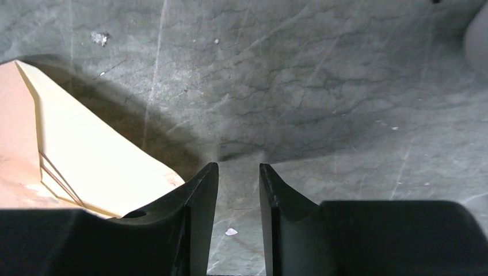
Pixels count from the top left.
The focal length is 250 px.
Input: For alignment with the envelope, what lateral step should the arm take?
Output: Left 11.0 cm
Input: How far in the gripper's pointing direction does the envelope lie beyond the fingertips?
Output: 0.8 cm
